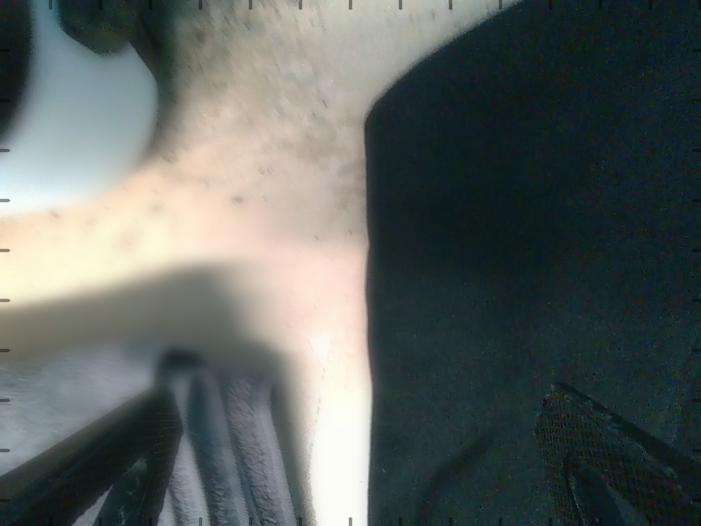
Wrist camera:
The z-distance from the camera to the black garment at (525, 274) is 16cm.
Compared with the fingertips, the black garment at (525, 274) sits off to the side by 7cm right.
